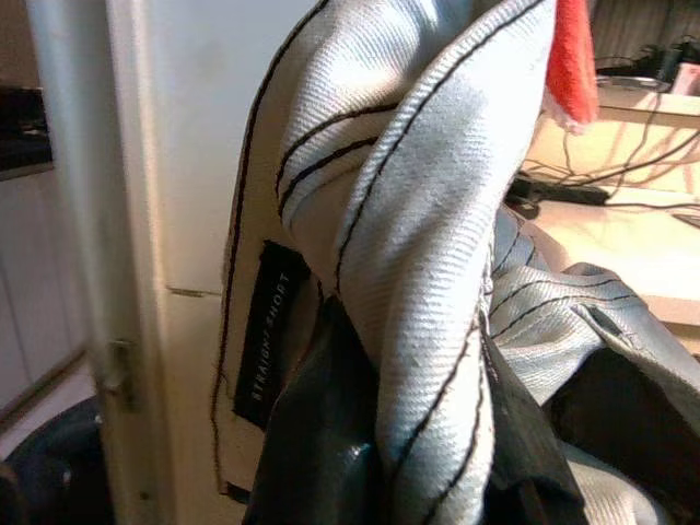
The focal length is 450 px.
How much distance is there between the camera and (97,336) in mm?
300

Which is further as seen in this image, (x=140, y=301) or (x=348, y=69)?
(x=140, y=301)

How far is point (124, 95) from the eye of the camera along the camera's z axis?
0.234 m

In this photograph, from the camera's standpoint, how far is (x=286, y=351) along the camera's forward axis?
0.117 m

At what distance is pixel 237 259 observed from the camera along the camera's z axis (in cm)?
11.5

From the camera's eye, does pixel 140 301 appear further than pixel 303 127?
Yes

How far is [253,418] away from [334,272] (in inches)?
3.16

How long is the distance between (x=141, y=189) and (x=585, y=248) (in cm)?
47.2

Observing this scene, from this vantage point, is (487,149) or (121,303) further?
(121,303)

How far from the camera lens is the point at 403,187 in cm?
6.0

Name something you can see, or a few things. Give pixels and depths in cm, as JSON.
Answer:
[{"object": "seamed cloth", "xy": [438, 219], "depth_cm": 5.8}]

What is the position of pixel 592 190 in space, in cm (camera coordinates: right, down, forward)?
(39.6, -11.6, 73.6)

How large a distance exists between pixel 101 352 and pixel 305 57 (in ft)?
0.989

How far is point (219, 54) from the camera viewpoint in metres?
0.231

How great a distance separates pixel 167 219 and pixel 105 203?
0.118ft

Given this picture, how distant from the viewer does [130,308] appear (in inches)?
11.45

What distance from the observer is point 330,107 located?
0.234 feet

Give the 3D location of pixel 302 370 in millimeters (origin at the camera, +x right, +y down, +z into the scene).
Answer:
(-7, 15, 63)
